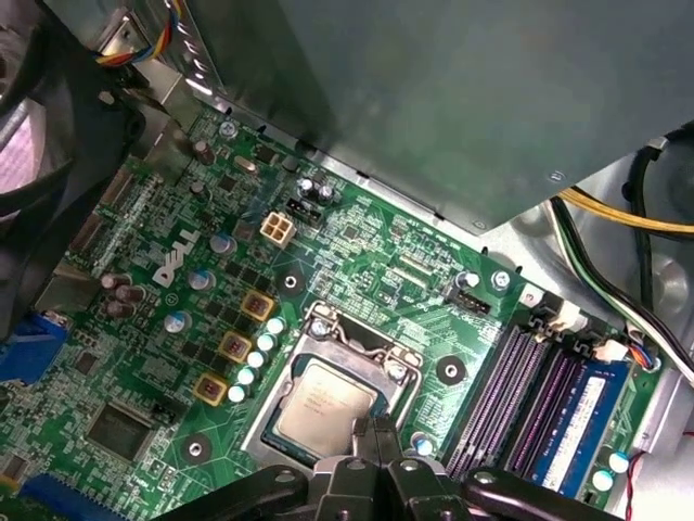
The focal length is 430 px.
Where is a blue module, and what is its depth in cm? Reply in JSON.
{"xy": [29, 352], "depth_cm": 15.3}
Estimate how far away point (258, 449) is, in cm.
16.5
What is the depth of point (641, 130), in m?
0.088
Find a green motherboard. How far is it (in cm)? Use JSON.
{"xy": [358, 255], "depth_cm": 18.1}
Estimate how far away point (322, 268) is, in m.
0.180
